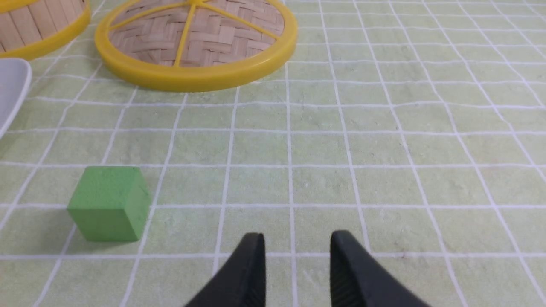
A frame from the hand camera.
### Tell me if the green cube would slide into a 8.4 cm opening without touching the sides.
yes

### If I'm looking through this camera, how far away is the green cube? (Unit: cm) A rough figure will do.
23 cm

